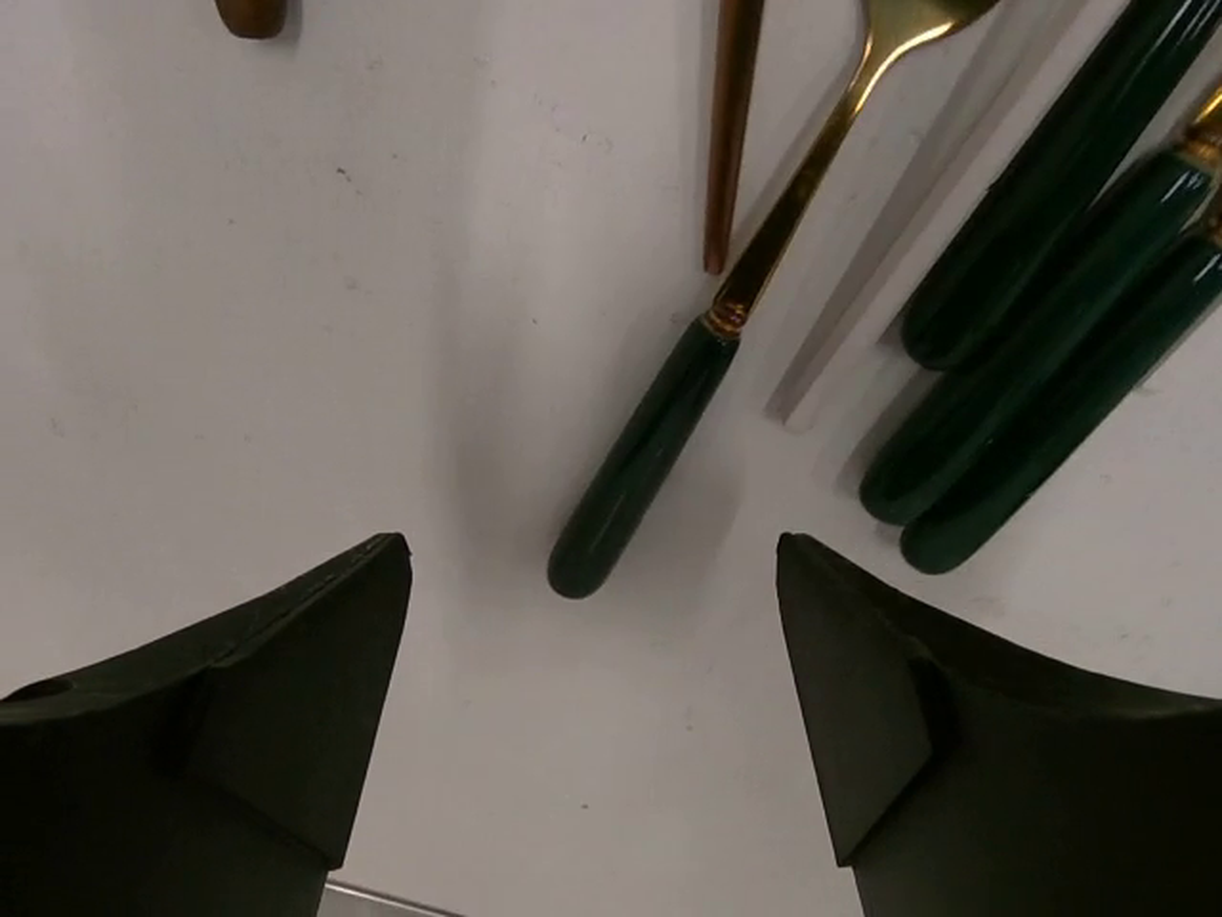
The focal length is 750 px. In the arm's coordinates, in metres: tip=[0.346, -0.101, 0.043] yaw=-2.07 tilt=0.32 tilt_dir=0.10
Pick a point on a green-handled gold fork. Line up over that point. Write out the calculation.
Green-handled gold fork: at (650, 449)
Going straight down, the gripper lands at: (608, 486)
Error right in the image ≈ 0.009 m
Error up in the image ≈ 0.011 m
Image right, in the arm's axes = (cos(yaw), sin(yaw)) = (cos(-2.07), sin(-2.07)) = (-0.479, -0.878)
Image up, in the arm's axes = (-sin(yaw), cos(yaw)) = (0.878, -0.479)
Move = error right × image right + error up × image up = 0.009 × (-0.479, -0.878) + 0.011 × (0.878, -0.479) = (0.005, -0.013) m
Target = tip + move = (0.346, -0.101) + (0.005, -0.013) = (0.351, -0.114) m
Length of the move = √(0.005² + (-0.013)²) = 0.014 m
Lined up already (within 0.02 m)? 0.014 < 0.02, so yes
